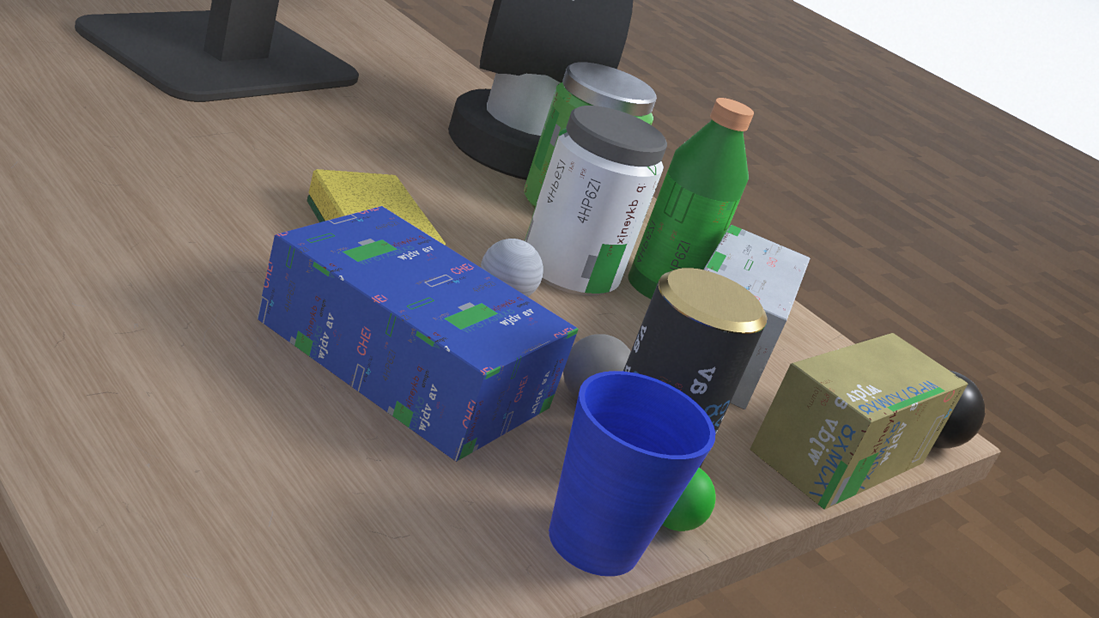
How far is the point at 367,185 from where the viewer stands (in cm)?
87.8

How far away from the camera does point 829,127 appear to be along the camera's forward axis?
414.9cm

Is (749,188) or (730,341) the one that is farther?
(749,188)

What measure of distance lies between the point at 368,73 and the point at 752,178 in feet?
7.817

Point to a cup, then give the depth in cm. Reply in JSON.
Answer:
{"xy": [622, 475], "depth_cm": 57.7}

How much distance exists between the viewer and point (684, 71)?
420.9 centimetres

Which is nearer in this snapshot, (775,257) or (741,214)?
(775,257)

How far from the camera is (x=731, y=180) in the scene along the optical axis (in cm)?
87.3

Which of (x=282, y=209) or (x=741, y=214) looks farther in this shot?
(x=741, y=214)

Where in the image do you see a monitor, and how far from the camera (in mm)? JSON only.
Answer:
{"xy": [216, 52], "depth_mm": 1053}

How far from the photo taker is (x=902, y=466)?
0.797 metres

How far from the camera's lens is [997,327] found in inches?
117.82

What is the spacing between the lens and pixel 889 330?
9.082 feet

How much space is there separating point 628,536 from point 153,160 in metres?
0.489

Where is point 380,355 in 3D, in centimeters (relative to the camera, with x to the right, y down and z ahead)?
(-9.8, 2.7, 67.7)

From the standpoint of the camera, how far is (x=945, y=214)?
145.04 inches

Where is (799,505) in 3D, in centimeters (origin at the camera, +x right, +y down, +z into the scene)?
(15.7, 12.4, 73.3)

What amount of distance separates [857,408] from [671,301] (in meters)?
0.149

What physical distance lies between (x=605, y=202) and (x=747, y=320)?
223mm
